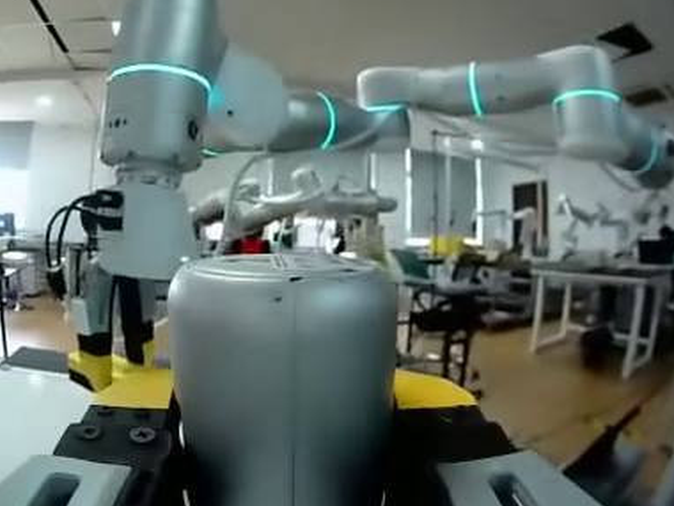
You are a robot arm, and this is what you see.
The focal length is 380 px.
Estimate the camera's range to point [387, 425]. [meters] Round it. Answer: 0.08 meters
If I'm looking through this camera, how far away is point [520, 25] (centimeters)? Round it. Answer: 234 centimeters
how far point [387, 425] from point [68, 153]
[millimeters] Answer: 5044 millimeters
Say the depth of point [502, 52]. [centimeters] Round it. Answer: 283 centimeters
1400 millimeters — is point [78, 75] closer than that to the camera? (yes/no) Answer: no
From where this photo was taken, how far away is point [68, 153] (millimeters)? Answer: 3673 millimeters
